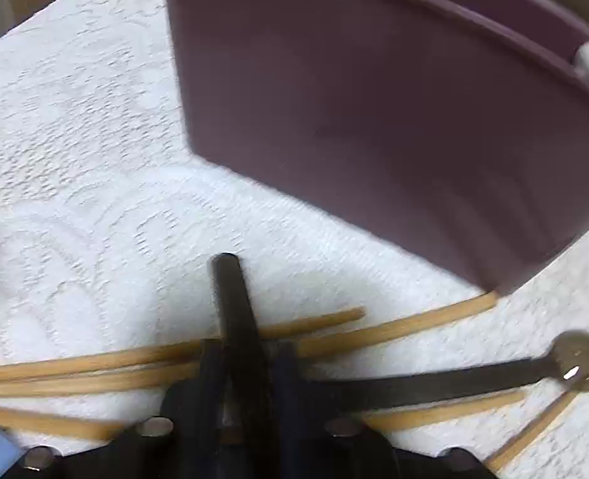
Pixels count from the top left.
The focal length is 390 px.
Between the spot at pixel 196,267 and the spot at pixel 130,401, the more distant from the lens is the spot at pixel 196,267.
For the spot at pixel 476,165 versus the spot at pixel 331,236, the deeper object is the spot at pixel 331,236.
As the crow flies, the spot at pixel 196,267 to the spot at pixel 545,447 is 16.6 cm.
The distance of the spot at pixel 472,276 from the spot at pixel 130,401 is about 14.4 cm.
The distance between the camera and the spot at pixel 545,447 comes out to 12.0 cm.
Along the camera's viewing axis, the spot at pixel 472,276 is 15.6 cm out.
